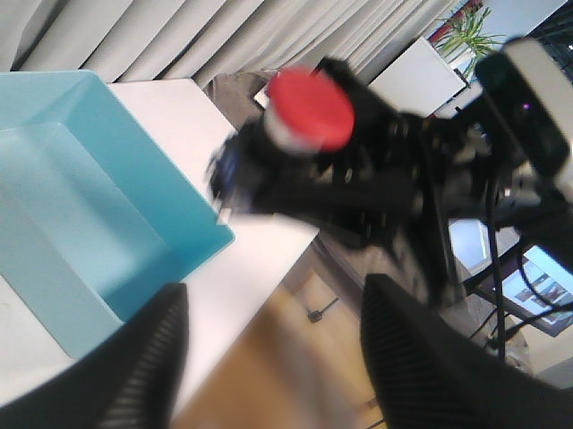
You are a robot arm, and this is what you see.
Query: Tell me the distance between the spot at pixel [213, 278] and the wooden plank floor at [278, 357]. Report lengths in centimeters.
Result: 121.1 cm
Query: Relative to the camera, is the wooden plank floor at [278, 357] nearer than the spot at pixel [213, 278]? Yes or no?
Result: No
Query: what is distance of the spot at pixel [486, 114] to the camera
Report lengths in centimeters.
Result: 24.0 cm
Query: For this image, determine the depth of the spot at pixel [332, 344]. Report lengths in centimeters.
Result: 208.2 cm
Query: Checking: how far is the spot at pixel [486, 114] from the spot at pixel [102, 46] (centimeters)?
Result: 65.0 cm
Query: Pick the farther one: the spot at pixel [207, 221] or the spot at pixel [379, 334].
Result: The spot at pixel [207, 221]
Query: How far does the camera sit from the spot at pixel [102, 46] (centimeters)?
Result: 71.0 cm
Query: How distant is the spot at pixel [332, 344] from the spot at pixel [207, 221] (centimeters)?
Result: 163.6 cm
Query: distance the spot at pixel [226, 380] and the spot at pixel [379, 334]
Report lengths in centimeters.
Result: 156.8 cm
